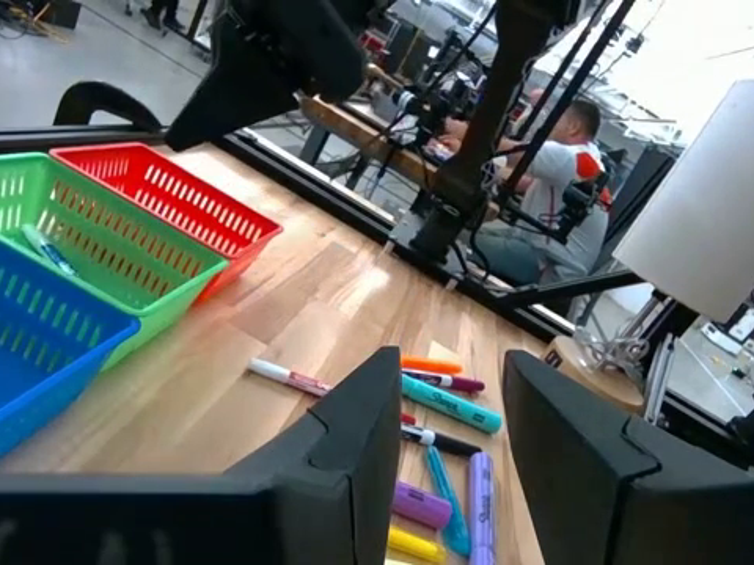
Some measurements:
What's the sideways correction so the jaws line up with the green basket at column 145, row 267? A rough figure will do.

left 21 cm

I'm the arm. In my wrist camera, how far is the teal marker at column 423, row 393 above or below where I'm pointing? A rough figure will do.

down 18 cm

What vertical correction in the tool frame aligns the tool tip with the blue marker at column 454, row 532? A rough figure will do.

down 21 cm

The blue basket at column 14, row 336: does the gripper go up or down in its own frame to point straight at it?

down

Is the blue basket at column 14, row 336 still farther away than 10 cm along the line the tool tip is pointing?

yep

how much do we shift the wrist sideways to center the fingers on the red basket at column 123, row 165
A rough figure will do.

left 27 cm

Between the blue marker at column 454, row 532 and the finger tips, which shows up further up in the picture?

the finger tips

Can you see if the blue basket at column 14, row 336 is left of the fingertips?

yep

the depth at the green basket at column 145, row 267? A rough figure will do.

37 cm

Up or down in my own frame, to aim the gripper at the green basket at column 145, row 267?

down

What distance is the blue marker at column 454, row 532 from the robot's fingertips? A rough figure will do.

26 cm

